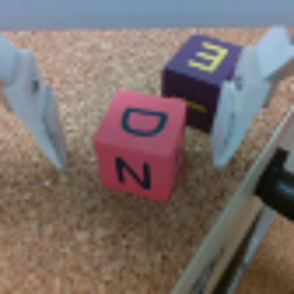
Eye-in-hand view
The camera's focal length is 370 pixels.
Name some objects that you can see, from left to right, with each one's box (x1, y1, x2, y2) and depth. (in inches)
- red letter block: [94, 91, 186, 200]; 6.1 in
- purple letter block: [161, 35, 242, 133]; 7.2 in

